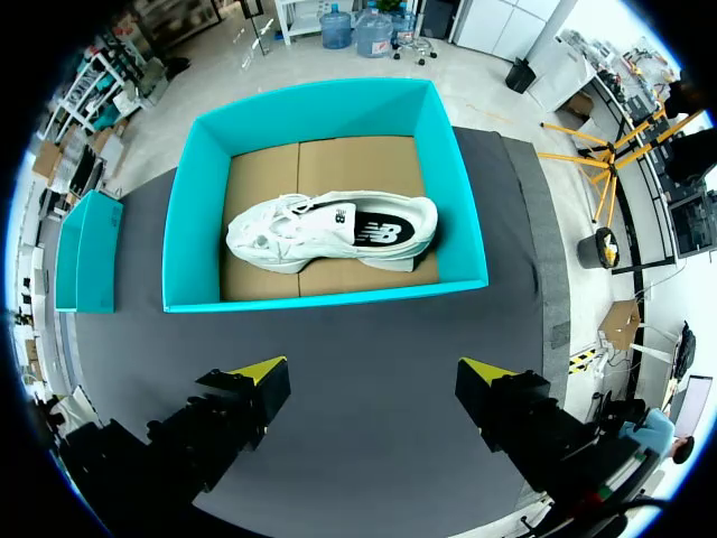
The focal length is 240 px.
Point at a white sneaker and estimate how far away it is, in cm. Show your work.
Pixel: (382, 229)
Edges: (330, 192), (332, 257)
Size in the image = √((332 - 330)² + (257 - 192)²) = 65 px
True size ≈ 7.6 cm
Depth = focal length · true size / size in the image = 240 · 7.6 / 65 = 28.1 cm
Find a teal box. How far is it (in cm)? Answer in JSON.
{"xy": [354, 107], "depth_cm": 29.5}
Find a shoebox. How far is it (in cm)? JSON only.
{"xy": [360, 133], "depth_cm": 36.6}
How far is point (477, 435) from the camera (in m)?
0.33
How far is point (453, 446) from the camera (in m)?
0.33
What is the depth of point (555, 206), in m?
1.22
